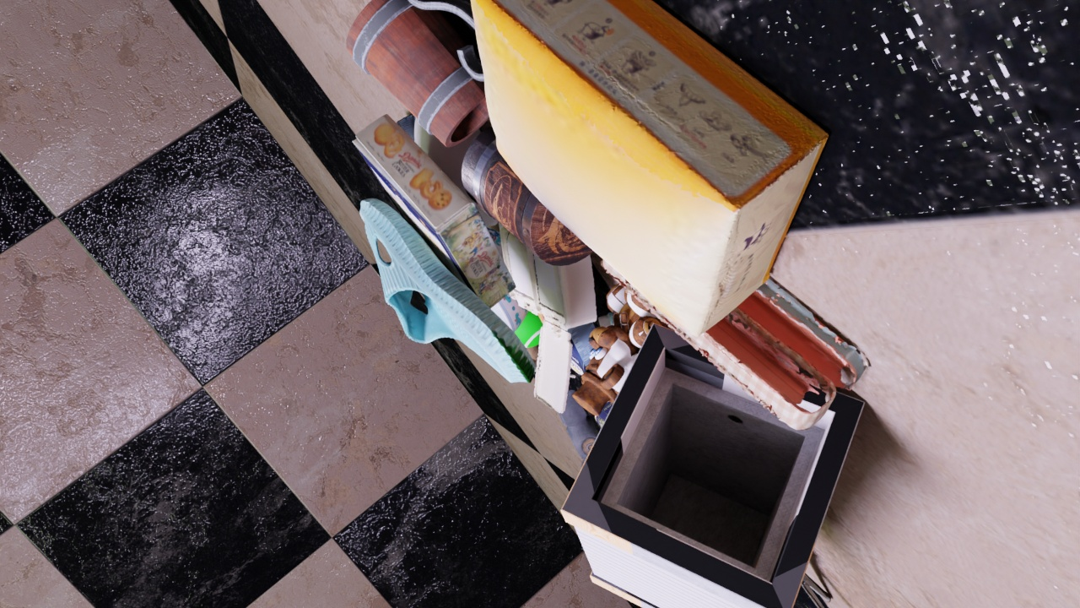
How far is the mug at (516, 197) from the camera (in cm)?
59.7
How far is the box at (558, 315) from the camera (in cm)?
75.6
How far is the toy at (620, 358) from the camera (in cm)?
65.2
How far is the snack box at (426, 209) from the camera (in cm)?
71.3
